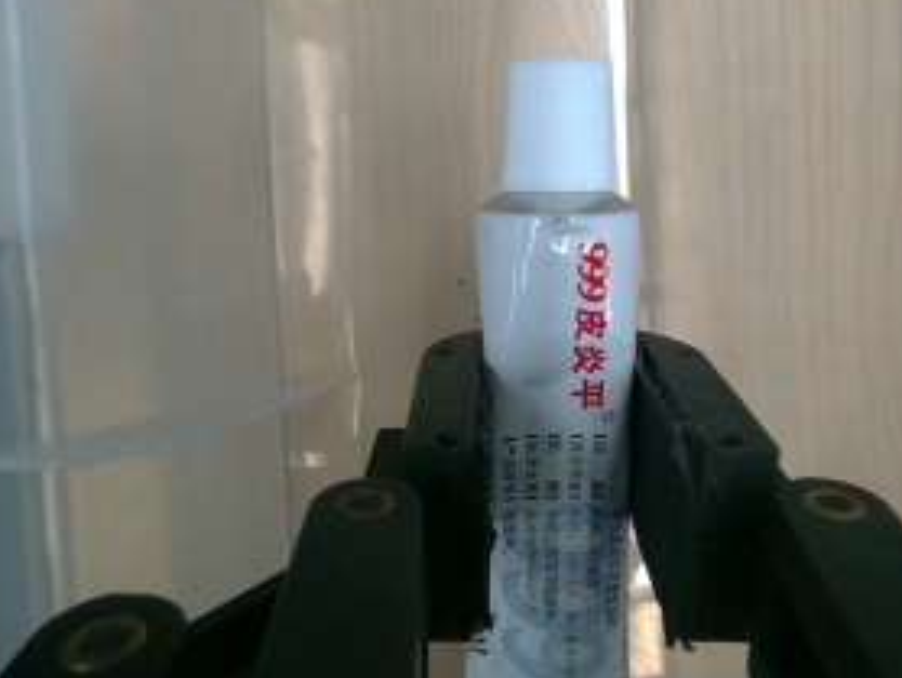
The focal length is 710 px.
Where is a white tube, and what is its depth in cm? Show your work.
Position in the image: (556, 225)
Edge pixels: (495, 398), (628, 401)
Size in the image = √((628 - 495)² + (401 - 398)²) = 133 px
True size ≈ 1.7 cm
Distance from the camera = focal length × true size / size in the image = 710 × 1.7 / 133 = 9.1 cm
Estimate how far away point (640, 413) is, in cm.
9.4
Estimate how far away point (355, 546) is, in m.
0.066
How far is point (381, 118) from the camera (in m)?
0.172
